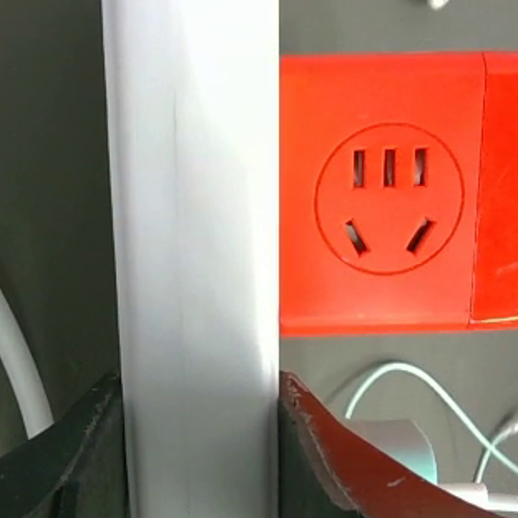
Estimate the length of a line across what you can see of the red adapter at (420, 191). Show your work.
Real span ≈ 5.6 cm
Opposite edges: (420, 55), (420, 331)
Apparent span = 331 - 55 = 276 px
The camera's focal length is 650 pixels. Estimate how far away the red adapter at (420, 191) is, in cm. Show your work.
Distance from the camera = focal length · real span / apparent span = 650 · 5.6 / 276 = 13.2 cm
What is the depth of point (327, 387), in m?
0.259
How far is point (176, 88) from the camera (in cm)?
10.5
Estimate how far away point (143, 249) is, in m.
0.110
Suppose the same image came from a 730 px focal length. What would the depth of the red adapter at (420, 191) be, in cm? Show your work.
Distance from the camera = focal length · real span / apparent span = 730 · 5.6 / 276 = 14.8 cm
